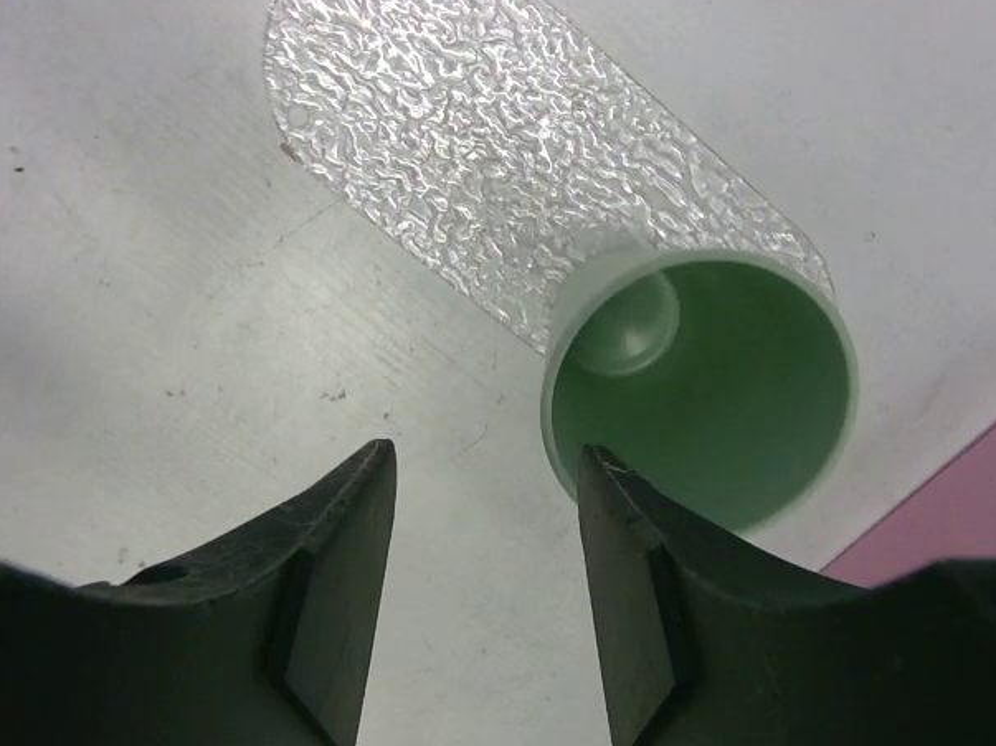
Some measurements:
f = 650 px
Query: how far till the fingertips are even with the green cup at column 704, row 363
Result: 9.4 centimeters from the fingertips.
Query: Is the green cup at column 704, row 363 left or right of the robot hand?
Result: I'd say right.
